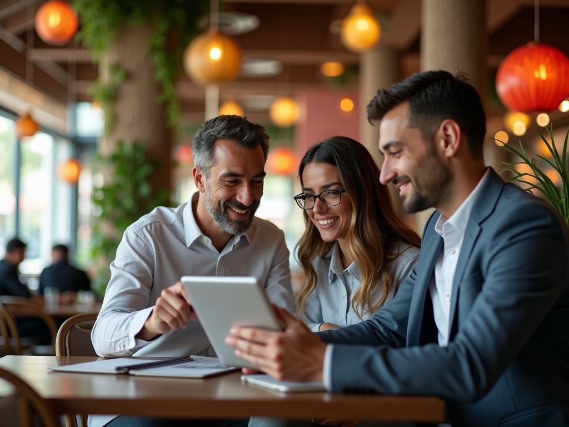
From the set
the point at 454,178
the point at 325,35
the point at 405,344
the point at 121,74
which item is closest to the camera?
the point at 454,178

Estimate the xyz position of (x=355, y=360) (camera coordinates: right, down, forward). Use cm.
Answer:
(14, 29, 126)

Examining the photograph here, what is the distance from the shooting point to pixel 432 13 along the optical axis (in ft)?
13.5

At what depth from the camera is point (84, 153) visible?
12.1m

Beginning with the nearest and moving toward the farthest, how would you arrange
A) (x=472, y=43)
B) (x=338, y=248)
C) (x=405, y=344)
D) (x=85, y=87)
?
1. (x=405, y=344)
2. (x=338, y=248)
3. (x=472, y=43)
4. (x=85, y=87)

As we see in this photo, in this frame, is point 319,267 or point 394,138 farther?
point 319,267

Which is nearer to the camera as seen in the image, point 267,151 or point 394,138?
point 394,138

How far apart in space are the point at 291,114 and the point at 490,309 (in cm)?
754

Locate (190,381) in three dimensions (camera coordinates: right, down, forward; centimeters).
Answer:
(-20, 37, 137)

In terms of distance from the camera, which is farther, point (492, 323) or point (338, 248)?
point (338, 248)

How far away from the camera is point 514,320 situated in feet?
4.21

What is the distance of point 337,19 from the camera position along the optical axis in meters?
7.93

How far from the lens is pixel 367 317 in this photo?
2.18 meters

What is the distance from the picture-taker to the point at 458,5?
401 centimetres

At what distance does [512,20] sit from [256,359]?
26.6 ft

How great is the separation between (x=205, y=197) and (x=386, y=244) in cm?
68

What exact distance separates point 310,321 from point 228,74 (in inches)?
119

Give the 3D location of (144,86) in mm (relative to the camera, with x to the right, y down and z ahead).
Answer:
(-1172, -1065, 5281)

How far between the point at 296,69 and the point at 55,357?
9.58 meters

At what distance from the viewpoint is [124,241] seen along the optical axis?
2.16m

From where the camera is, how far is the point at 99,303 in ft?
17.6

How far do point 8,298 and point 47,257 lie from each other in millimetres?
6066

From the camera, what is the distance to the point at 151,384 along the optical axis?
133 cm
